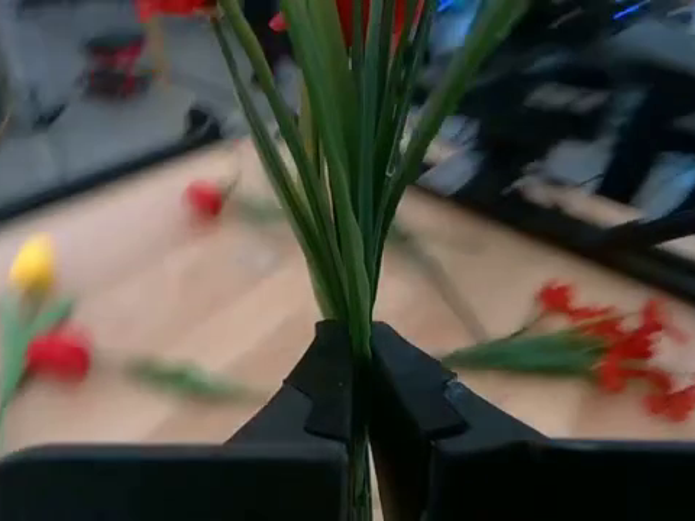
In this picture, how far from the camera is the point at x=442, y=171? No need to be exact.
26 inches

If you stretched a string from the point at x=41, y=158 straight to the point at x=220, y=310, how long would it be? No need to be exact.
97 inches

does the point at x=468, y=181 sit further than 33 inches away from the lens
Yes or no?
No

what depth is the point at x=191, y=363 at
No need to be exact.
14 inches

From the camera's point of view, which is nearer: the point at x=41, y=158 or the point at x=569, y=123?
The point at x=569, y=123

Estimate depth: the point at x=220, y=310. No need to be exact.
17 inches

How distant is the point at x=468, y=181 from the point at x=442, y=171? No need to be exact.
2 inches

